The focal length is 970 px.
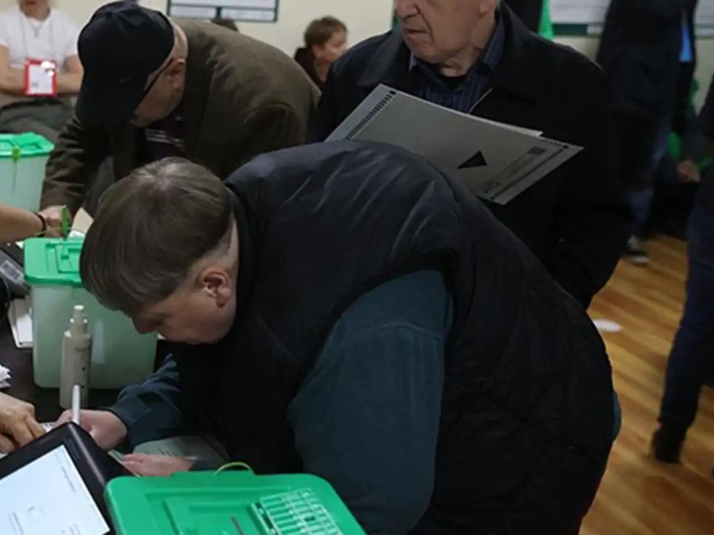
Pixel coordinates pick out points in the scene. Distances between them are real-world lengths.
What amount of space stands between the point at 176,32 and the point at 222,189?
0.93m

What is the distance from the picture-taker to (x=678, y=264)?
4.69m

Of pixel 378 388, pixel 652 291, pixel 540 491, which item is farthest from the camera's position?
pixel 652 291

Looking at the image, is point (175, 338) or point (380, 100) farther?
point (380, 100)

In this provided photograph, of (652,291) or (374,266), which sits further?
(652,291)

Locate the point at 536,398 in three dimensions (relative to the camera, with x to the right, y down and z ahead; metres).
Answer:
(0.21, 0.15, 1.12)

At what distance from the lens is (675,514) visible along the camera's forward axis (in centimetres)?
257

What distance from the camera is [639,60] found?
449cm

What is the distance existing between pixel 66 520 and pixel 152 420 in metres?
0.34

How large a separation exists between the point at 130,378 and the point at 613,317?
9.37 feet

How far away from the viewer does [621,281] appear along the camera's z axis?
4376 millimetres

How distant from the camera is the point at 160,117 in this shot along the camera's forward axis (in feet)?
6.15

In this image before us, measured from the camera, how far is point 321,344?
0.93 meters

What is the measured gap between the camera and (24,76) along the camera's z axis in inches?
160

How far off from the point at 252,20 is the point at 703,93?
9.23ft

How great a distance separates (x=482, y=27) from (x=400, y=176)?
1.88ft

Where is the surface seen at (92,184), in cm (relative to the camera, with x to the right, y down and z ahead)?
(-59, -18, 214)

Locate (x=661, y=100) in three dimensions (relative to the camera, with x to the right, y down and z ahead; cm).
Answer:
(143, -78, 454)

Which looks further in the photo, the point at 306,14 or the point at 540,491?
the point at 306,14

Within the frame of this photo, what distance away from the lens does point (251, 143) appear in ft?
5.89

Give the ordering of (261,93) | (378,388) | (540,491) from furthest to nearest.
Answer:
1. (261,93)
2. (540,491)
3. (378,388)

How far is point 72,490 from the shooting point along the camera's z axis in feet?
3.17

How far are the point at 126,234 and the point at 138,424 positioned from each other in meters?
0.42
